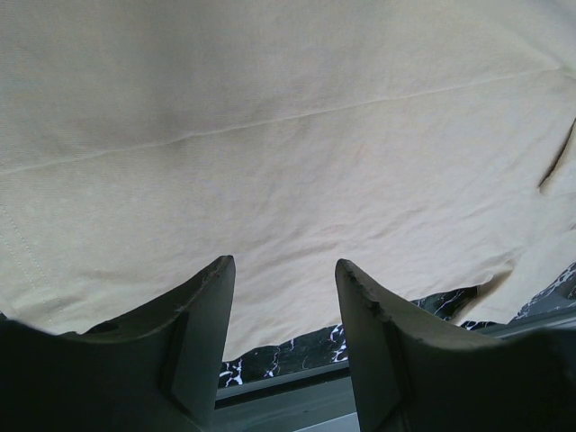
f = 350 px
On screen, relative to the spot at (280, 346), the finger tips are higher.
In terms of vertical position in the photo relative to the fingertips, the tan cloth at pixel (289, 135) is further up.
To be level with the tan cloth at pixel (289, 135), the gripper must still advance 7.7 centimetres.
